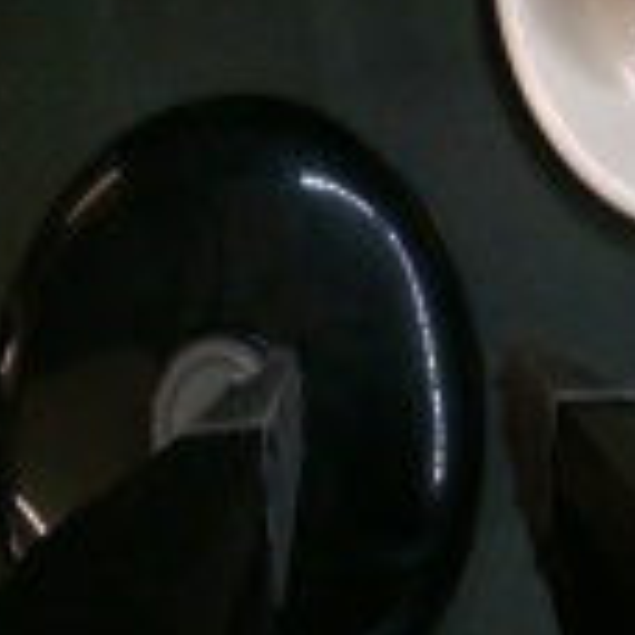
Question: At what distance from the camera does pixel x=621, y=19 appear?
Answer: Maybe 0.206 m.

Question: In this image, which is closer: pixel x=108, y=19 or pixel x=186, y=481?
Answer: Pixel x=186, y=481 is nearer.

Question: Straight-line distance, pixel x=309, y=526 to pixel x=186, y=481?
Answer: Straight line: 0.090 m.

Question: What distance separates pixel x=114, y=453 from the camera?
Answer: 0.198 m from the camera.

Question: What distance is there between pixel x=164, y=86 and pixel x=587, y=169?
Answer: Roughly 0.107 m in a straight line.

